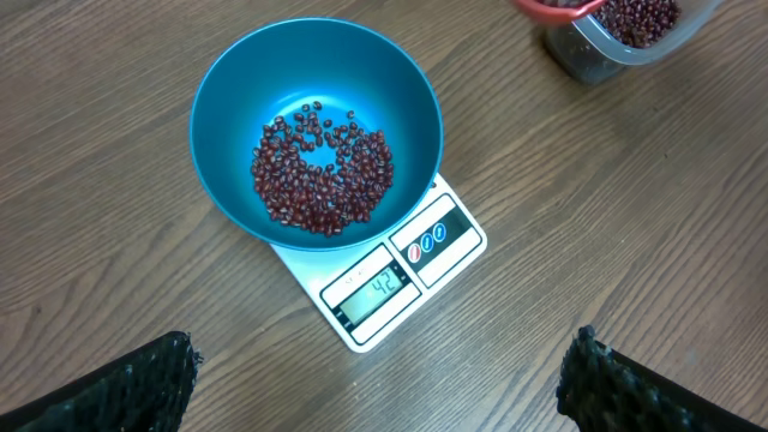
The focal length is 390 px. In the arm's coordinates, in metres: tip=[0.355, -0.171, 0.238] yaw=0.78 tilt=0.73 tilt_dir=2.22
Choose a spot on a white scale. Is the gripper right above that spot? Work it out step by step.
White scale: at (372, 281)
Going straight down, the gripper lands at: (351, 332)
Error right in the image ≈ 0.016 m
Error up in the image ≈ 0.040 m
Image right, in the arm's axes = (cos(yaw), sin(yaw)) = (cos(0.78), sin(0.78)) = (0.711, 0.703)
Image up, in the arm's axes = (-sin(yaw), cos(yaw)) = (-0.703, 0.711)
Move = error right · image right + error up · image up = 0.016 · (0.711, 0.703) + 0.040 · (-0.703, 0.711) = (-0.017, 0.040) m
Target = tip + move = (0.355, -0.171) + (-0.017, 0.040) = (0.338, -0.131) m
Length of the move = √((-0.017)² + 0.040²) = 0.043 m
Lined up (within 0.02 m)? 0.043 ≥ 0.02, so no
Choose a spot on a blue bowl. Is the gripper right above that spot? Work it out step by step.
Blue bowl: at (307, 60)
Going straight down, the gripper lands at: (351, 332)
Error right in the image ≈ -0.043 m
Error up in the image ≈ 0.206 m
Image right, in the arm's axes = (cos(yaw), sin(yaw)) = (cos(0.78), sin(0.78)) = (0.711, 0.703)
Image up, in the arm's axes = (-sin(yaw), cos(yaw)) = (-0.703, 0.711)
Move = error right · image right + error up · image up = -0.043 · (0.711, 0.703) + 0.206 · (-0.703, 0.711) = (-0.175, 0.116) m
Target = tip + move = (0.355, -0.171) + (-0.175, 0.116) = (0.180, -0.055) m
Length of the move = √((-0.175)² + 0.116²) = 0.210 m
Lined up (within 0.02 m)? 0.210 ≥ 0.02, so no
